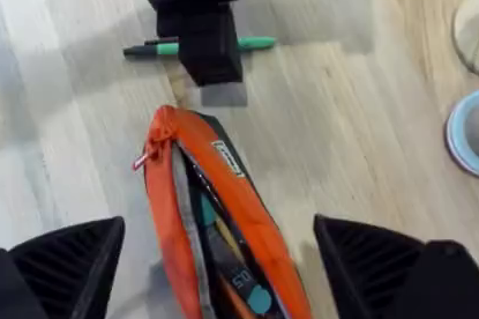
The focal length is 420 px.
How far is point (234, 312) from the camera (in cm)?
33.6
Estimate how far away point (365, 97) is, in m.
0.395
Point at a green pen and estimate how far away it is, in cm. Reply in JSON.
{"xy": [248, 43], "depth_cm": 40.0}
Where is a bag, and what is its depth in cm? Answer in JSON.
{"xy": [230, 271], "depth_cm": 34.5}
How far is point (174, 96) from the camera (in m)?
0.406
